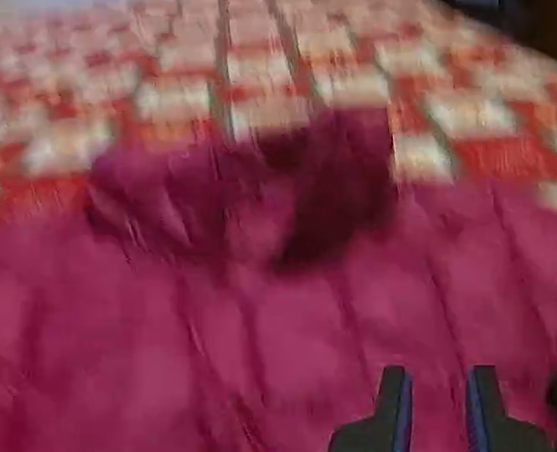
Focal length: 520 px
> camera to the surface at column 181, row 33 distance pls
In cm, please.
I'd say 80.3 cm.
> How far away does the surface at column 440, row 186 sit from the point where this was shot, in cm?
Around 35.5 cm.
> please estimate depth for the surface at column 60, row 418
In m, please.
It's 0.203 m away.
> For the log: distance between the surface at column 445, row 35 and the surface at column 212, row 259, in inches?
My estimate is 25.8 in.
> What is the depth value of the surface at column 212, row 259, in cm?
Approximately 27.8 cm.
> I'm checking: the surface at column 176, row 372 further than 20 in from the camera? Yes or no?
no
